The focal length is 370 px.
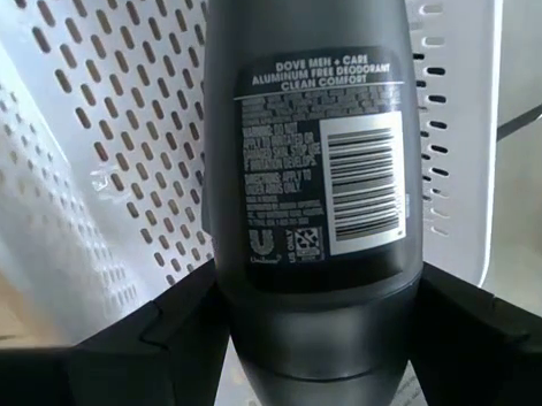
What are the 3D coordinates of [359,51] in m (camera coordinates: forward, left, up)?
(0.069, -0.017, 0.028)

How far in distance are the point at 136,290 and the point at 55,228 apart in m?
0.05

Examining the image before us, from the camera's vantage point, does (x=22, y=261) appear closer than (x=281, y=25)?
No

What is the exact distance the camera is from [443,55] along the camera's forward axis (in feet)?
0.43

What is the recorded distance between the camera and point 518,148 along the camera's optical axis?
1.87m

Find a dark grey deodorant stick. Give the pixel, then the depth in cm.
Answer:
(307, 177), 7.1 cm

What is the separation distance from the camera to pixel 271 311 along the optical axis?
0.249 ft

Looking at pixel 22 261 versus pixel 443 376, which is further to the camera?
pixel 22 261

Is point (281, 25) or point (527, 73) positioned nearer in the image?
point (281, 25)

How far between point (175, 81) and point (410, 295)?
125 millimetres

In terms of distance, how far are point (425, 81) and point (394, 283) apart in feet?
0.34

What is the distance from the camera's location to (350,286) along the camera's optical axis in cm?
7.3

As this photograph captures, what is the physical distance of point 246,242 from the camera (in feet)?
0.25

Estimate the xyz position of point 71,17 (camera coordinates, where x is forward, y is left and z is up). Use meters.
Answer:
(0.132, 0.070, 0.065)

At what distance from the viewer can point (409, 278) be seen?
0.08m

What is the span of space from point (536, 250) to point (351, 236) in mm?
2869

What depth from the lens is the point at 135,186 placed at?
164 mm

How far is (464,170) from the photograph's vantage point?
16.0 cm
